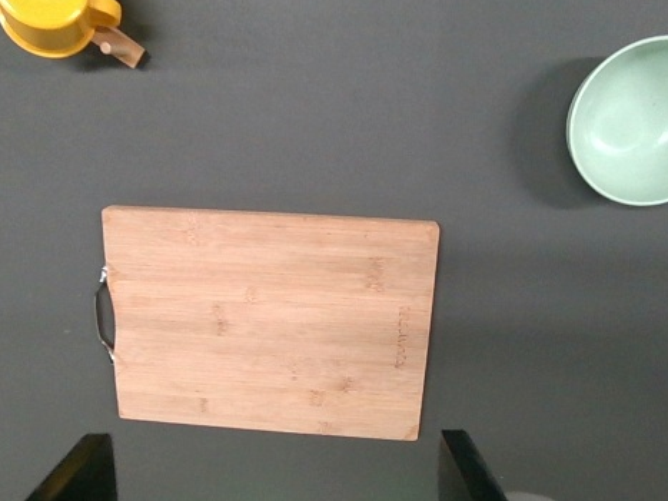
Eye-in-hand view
distance camera the cutting board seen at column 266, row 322
Around 56.5 cm.
Should the hand be moved left or right to match up with the cutting board?
Left.
